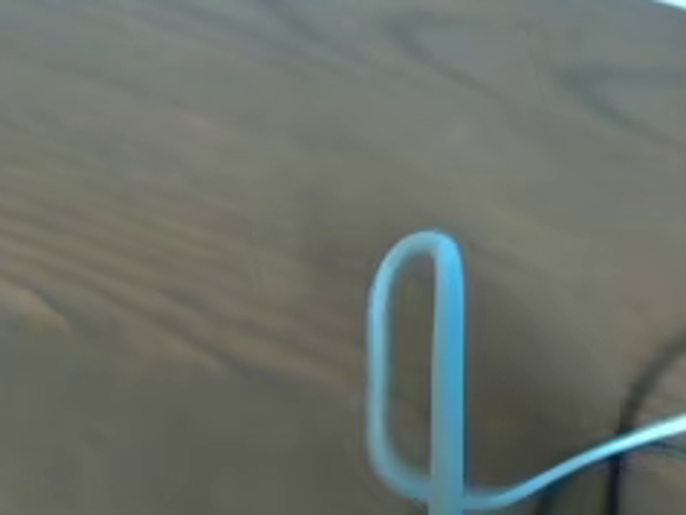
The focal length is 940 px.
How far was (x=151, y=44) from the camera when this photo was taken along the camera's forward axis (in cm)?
52.9

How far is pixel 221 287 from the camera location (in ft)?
1.460

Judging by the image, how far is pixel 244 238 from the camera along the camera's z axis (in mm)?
463

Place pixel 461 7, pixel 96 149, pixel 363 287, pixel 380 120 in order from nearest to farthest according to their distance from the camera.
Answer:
1. pixel 363 287
2. pixel 96 149
3. pixel 380 120
4. pixel 461 7

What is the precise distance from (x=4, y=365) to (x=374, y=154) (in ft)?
0.684

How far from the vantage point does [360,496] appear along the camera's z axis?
15.51 inches

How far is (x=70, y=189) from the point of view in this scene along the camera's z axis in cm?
46.8

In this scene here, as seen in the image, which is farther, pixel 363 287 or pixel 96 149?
pixel 96 149

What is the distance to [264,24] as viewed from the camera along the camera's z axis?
0.549 metres

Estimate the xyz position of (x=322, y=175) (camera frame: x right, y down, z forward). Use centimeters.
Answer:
(-0.9, -4.3, 49.0)

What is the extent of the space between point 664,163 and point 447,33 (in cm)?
15.1

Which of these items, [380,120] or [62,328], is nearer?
[62,328]

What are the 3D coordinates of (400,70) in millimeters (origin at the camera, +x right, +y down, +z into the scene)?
(34, -107, 540)

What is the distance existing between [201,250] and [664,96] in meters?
0.296

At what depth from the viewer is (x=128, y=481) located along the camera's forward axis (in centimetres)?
38.9

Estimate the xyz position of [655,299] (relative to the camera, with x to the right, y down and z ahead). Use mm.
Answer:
(160, 21, 467)

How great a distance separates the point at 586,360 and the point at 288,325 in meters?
0.142

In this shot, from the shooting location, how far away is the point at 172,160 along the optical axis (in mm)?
485

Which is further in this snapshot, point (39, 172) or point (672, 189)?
point (672, 189)

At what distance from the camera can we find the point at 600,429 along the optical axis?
1.387ft

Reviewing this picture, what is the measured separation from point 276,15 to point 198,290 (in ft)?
0.636

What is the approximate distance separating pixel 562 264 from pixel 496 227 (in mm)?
39

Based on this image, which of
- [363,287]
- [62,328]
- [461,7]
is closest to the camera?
[62,328]
